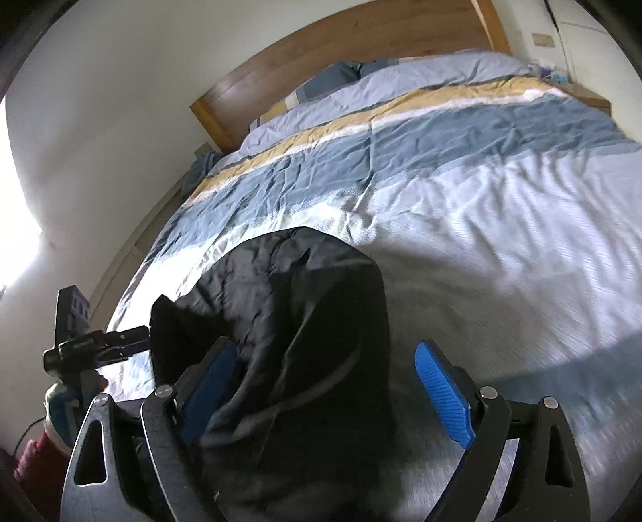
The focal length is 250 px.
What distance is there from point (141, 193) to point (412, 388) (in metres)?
1.750

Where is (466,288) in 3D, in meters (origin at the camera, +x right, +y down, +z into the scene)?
(0.125, 0.014, 0.196)

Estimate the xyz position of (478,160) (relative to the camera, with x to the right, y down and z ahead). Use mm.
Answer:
(236, -172, 301)

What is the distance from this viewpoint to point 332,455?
0.404ft

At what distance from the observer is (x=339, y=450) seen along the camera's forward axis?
126 mm

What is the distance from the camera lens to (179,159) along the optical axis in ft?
4.784

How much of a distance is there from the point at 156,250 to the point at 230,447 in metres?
0.917

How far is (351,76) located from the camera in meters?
0.877

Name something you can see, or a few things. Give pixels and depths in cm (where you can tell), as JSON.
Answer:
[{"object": "bed", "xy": [481, 201], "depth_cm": 25.1}, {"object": "wooden headboard", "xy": [361, 44]}]

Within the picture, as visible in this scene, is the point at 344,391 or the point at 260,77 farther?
the point at 260,77

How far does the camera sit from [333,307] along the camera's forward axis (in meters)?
0.135

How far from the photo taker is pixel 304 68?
0.932 metres

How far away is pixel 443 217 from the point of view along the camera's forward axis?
10.44 inches

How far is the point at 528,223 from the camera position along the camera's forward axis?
19.9 centimetres

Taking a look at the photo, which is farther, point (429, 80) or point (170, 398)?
point (429, 80)

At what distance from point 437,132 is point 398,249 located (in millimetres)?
339

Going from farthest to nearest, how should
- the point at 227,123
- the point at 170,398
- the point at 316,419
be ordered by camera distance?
the point at 227,123, the point at 316,419, the point at 170,398

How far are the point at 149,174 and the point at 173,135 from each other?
0.327 meters
